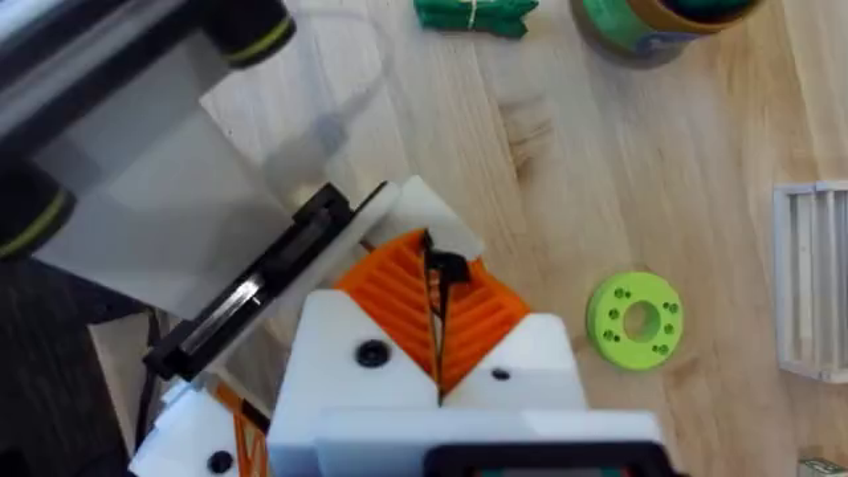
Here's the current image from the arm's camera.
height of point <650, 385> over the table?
Approximately 0.000 meters
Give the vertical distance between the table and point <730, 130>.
Approximately 0.000 meters
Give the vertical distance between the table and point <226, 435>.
Approximately 0.180 meters
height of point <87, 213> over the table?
Approximately 0.268 meters
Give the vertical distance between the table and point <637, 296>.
Approximately 0.020 meters
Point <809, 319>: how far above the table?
Approximately 0.016 meters
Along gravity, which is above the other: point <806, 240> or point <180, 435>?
Point <180, 435>
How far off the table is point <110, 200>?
Approximately 0.265 meters
